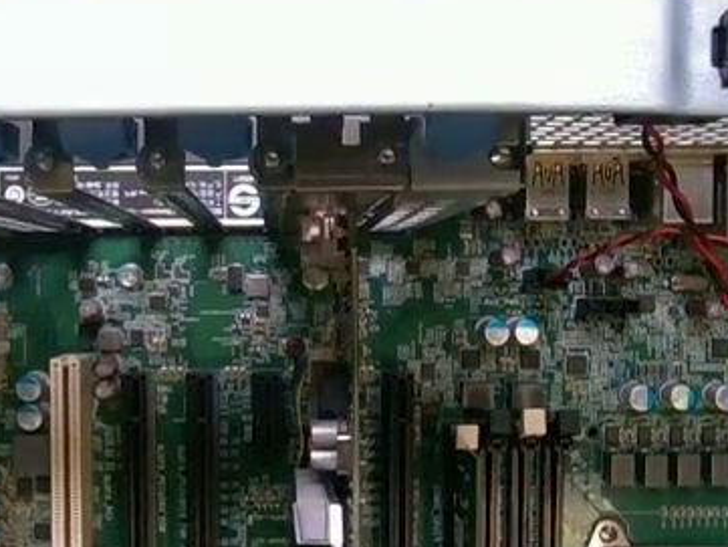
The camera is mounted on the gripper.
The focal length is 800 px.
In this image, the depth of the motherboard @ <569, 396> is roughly 26.1cm.
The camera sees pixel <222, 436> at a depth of 24.9cm.
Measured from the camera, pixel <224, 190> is 25.3cm away.
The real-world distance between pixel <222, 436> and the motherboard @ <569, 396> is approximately 11.1cm.
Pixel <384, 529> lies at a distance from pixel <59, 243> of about 13.8cm.
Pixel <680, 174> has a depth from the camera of 23.6cm.
